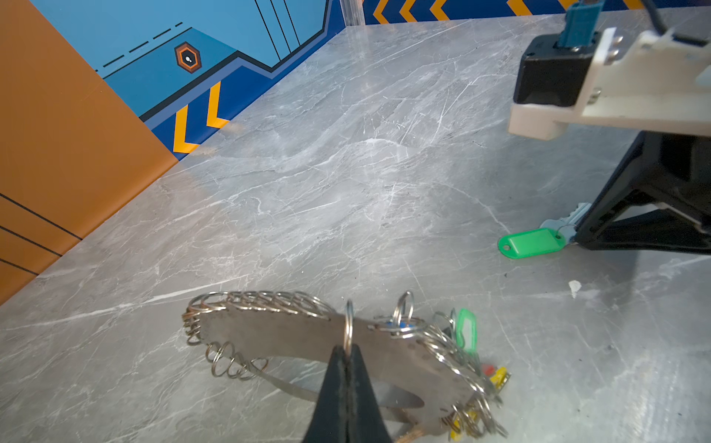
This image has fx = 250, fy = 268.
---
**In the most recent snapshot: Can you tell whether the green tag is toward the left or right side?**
right

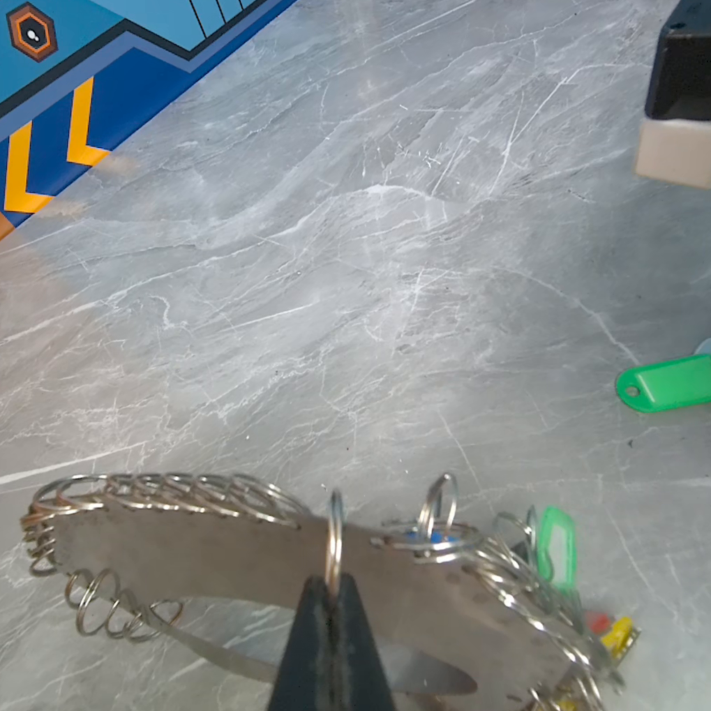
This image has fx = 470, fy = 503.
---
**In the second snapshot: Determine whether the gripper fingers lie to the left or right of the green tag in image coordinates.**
left

